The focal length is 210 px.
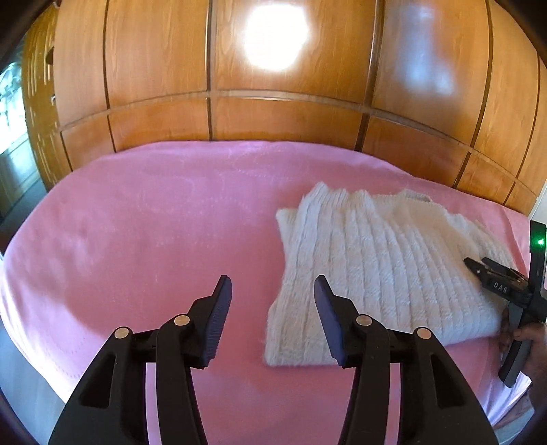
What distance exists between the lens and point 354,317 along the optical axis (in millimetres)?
79

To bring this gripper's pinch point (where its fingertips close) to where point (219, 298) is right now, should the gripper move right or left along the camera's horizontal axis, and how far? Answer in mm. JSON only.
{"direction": "left", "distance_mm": 26}

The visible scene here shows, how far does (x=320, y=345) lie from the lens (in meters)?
0.149

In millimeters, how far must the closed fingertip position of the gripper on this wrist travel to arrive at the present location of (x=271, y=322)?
61

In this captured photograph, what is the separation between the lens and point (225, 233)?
26.8 centimetres

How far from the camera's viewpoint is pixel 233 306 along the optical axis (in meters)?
0.198

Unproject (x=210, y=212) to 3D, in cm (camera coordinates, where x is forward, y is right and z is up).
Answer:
(29.4, -9.1, 2.1)

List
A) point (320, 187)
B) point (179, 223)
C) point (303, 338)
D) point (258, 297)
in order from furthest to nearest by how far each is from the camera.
point (320, 187), point (179, 223), point (258, 297), point (303, 338)

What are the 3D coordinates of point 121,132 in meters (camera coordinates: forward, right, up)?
(0.480, -0.478, 0.296)

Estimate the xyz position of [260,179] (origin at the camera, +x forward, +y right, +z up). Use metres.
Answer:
(0.362, -0.022, 0.083)

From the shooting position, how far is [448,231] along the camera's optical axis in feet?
0.786

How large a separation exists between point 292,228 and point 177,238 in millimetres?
151

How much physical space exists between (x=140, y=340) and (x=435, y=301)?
26.0cm

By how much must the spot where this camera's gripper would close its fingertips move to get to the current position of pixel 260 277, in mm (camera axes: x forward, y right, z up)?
(96, -14, -21)

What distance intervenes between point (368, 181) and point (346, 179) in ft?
0.175

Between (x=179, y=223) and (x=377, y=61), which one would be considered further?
(x=377, y=61)

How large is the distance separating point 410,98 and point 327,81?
0.755ft

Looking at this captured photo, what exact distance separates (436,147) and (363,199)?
41.3cm

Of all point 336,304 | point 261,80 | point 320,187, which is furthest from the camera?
point 261,80

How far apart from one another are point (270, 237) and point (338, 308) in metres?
0.188

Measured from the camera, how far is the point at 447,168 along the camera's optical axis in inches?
18.66

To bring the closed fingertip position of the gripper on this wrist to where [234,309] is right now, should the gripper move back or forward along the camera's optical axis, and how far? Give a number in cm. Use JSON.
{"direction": "forward", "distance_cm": 6.5}

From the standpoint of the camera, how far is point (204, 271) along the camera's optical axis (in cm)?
22.5

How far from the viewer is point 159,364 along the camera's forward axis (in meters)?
0.051

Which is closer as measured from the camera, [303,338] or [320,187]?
[303,338]

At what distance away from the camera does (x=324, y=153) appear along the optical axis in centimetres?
46.0

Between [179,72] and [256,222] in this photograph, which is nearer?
[256,222]
